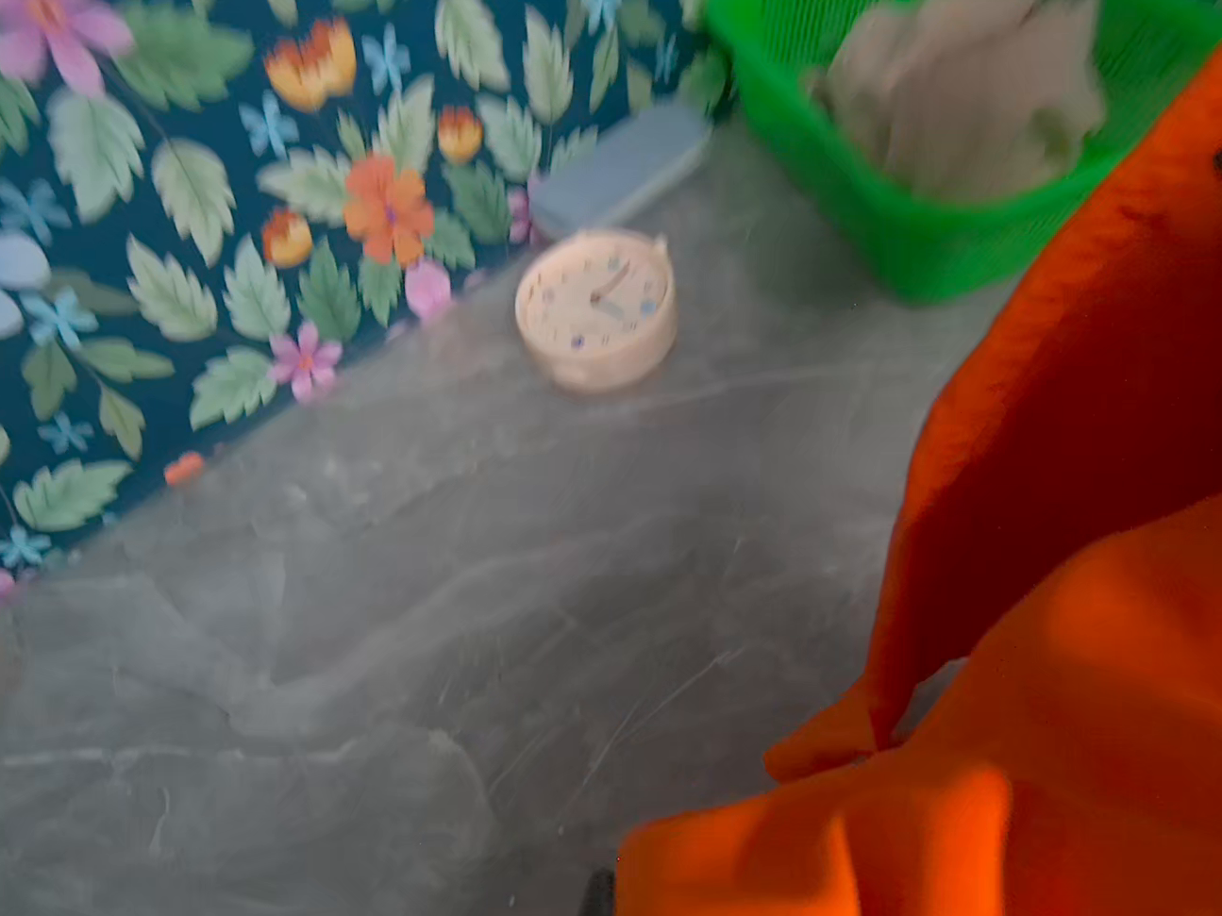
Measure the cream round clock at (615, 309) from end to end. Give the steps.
Physical size ~ 12.5 cm
Opposite edges: (516, 314), (675, 307)
Size in pixels = sqrt((675 - 516)**2 + (314 - 307)**2) = 159 px
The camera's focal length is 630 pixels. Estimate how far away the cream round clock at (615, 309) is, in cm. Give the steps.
Depth = focal length * physical size / size in pixels = 630 * 12.5 / 159 = 49.5 cm
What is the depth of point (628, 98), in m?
0.583
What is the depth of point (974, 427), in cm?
14.5
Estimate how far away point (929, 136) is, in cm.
36.3
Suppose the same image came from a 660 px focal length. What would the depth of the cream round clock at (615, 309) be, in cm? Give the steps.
Depth = focal length * physical size / size in pixels = 660 * 12.5 / 159 = 51.9 cm
